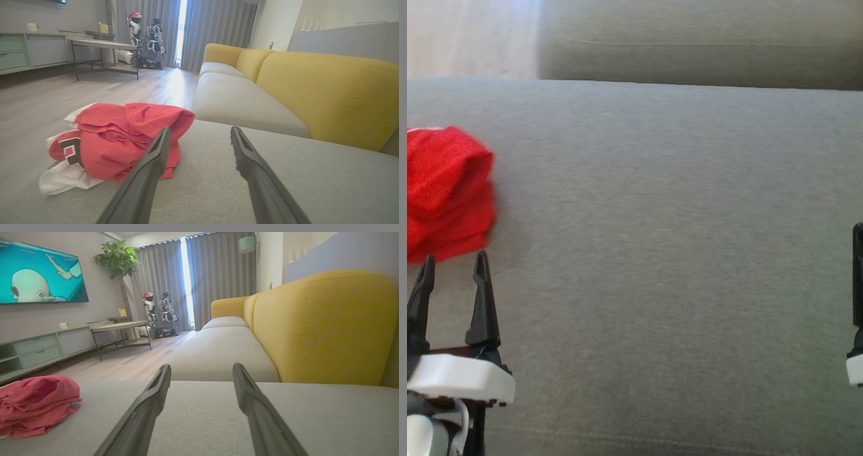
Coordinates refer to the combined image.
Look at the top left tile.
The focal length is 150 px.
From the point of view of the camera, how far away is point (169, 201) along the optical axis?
23.4 centimetres

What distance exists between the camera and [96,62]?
8.579 feet

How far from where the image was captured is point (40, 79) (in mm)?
1657

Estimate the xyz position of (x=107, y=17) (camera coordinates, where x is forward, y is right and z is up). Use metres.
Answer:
(2.806, -1.737, 1.924)

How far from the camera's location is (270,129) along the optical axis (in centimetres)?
68.3

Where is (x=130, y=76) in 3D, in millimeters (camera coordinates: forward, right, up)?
(2330, -1061, 646)

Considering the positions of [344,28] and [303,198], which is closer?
[303,198]

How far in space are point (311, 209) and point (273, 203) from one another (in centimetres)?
27.8

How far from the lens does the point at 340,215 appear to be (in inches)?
9.53

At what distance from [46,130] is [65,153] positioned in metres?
1.011

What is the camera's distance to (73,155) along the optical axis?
0.226m

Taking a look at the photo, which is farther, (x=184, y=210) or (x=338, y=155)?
(x=338, y=155)

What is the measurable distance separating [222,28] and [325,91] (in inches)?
127.91

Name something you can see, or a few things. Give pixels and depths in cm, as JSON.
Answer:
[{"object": "low table", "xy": [103, 44], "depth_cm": 167.6}, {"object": "garment", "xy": [121, 140], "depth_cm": 23.6}]

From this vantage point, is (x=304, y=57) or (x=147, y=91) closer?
(x=304, y=57)

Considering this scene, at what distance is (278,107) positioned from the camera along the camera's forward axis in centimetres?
84.7

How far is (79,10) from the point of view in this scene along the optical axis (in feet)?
7.466

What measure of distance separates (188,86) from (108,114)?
209.9cm
